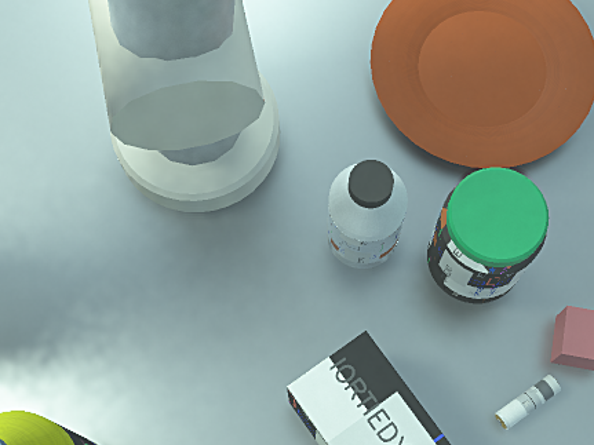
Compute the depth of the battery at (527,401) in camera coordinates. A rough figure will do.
The camera is 73 cm from the battery at (527,401).

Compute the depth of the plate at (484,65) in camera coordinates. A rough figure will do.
The camera is 83 cm from the plate at (484,65).

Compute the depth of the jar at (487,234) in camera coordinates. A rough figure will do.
The camera is 67 cm from the jar at (487,234).

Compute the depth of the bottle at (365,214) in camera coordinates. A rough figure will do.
The camera is 69 cm from the bottle at (365,214).

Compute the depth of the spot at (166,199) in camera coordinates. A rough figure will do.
The camera is 77 cm from the spot at (166,199).

